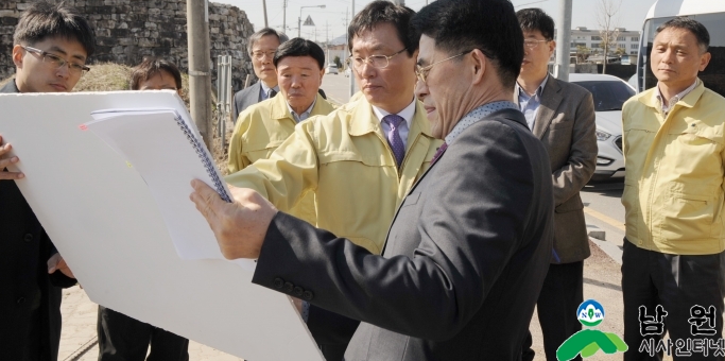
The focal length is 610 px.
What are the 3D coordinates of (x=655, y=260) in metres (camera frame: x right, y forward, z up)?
(1.47, 3.05, -0.40)

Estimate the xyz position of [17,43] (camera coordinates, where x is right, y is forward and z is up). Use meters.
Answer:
(-1.23, 2.18, 0.49)

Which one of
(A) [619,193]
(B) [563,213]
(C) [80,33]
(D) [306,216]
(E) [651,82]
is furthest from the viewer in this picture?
(A) [619,193]

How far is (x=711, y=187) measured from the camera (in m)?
2.93

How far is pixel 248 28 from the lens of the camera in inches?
1014

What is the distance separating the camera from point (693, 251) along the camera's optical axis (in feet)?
9.65

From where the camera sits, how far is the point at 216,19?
21.0m

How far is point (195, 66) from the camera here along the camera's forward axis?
538 centimetres

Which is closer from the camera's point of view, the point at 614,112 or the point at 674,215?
the point at 674,215

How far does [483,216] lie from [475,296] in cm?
15

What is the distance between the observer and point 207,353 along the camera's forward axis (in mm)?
3852

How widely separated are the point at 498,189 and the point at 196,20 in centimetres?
469

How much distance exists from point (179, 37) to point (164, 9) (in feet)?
3.28

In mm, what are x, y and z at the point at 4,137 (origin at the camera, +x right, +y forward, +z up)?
(-927, 1585, 112)

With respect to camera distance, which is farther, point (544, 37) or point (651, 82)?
point (651, 82)

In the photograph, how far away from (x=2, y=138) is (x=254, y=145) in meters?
2.05

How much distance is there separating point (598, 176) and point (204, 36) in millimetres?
6329

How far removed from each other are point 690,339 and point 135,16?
63.9ft

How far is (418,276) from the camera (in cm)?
111

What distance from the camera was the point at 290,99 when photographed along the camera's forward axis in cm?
363

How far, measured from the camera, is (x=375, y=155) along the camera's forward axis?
2308 millimetres

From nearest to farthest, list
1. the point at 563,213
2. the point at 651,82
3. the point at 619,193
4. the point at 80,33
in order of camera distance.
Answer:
the point at 80,33
the point at 563,213
the point at 651,82
the point at 619,193
